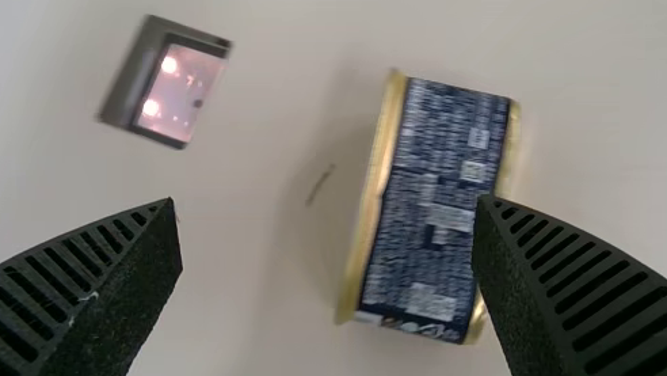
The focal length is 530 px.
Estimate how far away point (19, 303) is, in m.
0.09
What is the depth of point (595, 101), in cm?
25.6
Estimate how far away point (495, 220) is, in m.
0.12
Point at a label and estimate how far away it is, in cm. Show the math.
Position in the image: (438, 289)
Endpoints: (409, 331), (464, 90)
Apparent span = √((464 - 409)² + (331 - 90)²) = 247 px
Physical span ≈ 10.1 cm
Distance from the camera = focal length × physical span / apparent span = 530 × 10.1 / 247 = 21.7 cm
